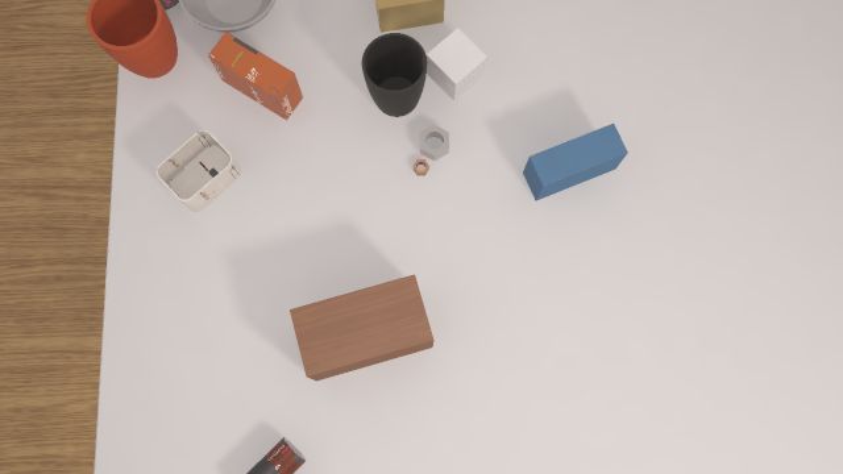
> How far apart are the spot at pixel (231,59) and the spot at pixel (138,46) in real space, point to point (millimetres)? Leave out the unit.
92
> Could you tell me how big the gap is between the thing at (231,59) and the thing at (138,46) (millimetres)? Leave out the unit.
48
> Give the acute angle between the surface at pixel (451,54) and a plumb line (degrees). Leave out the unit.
90
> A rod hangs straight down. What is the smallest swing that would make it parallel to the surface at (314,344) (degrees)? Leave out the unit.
90
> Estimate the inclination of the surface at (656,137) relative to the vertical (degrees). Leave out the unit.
90
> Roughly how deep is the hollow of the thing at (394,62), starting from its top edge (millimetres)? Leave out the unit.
83
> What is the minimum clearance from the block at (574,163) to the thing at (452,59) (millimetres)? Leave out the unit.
113
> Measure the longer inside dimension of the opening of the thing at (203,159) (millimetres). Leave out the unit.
68
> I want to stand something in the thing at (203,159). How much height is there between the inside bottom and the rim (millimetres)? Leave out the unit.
41
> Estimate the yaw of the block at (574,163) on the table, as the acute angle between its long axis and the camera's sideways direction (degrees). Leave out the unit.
22
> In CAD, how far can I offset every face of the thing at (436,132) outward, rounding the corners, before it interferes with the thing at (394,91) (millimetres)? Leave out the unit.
28
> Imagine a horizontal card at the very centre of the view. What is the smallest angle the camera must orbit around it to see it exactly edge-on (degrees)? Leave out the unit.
77
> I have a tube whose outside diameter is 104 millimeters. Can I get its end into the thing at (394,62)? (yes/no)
no
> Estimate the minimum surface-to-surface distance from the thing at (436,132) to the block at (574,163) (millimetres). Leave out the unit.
85
